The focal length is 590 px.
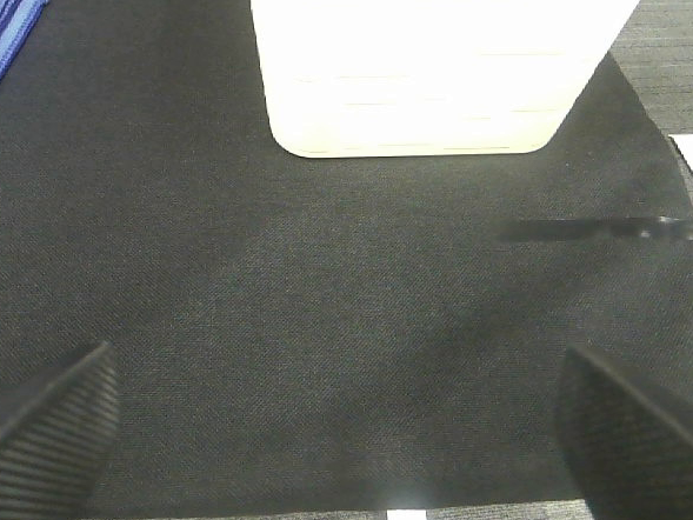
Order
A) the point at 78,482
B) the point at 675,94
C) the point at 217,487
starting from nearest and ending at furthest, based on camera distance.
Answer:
the point at 78,482 < the point at 217,487 < the point at 675,94

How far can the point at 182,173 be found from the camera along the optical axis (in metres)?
0.412

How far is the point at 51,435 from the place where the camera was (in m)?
0.092

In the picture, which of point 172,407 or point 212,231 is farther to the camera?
point 212,231

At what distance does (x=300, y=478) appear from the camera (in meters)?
0.311

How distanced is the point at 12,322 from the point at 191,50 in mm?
258

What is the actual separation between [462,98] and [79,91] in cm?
29.1

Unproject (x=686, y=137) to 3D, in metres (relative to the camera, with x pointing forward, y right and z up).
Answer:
(1.365, 0.782, 0.284)

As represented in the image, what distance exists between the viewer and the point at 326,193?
40.8 centimetres

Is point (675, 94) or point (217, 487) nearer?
point (217, 487)

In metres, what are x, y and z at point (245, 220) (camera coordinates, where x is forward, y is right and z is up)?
(0.393, -0.068, 0.027)

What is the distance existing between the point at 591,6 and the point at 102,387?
320 millimetres

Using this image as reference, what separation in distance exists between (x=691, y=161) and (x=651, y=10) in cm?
54.5

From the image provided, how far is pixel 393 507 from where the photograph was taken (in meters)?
0.308

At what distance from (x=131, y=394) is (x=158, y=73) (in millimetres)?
263

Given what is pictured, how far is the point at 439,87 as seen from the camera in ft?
1.200

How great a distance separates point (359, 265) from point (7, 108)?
29.2 cm

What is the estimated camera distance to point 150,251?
0.377 metres

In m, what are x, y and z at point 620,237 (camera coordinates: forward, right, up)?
(0.400, 0.184, 0.016)

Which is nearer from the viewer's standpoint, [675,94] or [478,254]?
[478,254]

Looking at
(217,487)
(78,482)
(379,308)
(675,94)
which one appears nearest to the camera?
(78,482)

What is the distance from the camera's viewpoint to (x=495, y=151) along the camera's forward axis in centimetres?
43.0

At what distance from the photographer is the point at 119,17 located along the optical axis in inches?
19.61
